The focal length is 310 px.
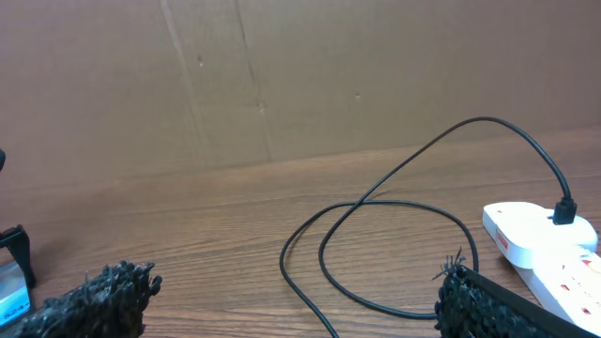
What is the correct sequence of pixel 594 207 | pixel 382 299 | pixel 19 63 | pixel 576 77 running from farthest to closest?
pixel 19 63
pixel 576 77
pixel 594 207
pixel 382 299

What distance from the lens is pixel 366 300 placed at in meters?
0.303

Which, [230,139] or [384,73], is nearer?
[384,73]

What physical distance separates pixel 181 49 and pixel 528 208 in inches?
24.06

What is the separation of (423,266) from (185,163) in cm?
55.5

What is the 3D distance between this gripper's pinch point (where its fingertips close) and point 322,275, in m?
0.267

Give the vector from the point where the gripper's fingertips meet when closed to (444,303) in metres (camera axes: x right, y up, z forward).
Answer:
(0.046, -0.008, 0.000)

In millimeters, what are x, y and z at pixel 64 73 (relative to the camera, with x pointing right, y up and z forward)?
(-505, 203, 652)

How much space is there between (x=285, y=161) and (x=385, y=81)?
10.01 inches

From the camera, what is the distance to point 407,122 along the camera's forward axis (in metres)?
0.588

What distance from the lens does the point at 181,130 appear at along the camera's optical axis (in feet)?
2.190

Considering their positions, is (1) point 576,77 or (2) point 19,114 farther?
(2) point 19,114

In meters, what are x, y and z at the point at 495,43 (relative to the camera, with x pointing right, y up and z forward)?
(0.332, 0.209, 0.508)

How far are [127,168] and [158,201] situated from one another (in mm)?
204

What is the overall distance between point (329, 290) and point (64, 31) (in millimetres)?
711

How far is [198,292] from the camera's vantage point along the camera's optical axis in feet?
1.176

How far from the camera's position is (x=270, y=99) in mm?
608

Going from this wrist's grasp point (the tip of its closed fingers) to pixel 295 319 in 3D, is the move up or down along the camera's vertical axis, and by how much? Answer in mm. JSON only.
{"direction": "down", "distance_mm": 116}

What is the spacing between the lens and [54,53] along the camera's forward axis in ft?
2.085

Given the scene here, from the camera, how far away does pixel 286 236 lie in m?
0.424

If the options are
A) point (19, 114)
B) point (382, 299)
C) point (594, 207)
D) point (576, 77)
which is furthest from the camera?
point (19, 114)

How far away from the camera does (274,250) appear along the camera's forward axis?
40.2 centimetres

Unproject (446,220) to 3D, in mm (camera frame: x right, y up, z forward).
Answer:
(191, -68, 389)

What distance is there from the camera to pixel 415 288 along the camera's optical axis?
0.306 metres

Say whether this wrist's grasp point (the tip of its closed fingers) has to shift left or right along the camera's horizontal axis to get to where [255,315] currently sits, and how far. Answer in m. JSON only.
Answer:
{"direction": "left", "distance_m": 0.043}

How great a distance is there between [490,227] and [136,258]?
467 mm
